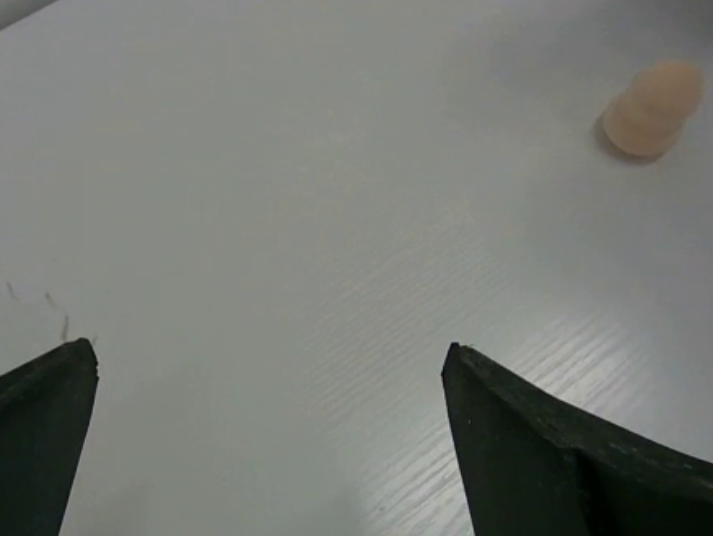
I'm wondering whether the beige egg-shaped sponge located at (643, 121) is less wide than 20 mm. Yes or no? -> No.
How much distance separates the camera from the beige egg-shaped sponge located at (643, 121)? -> Depth: 0.332 m.
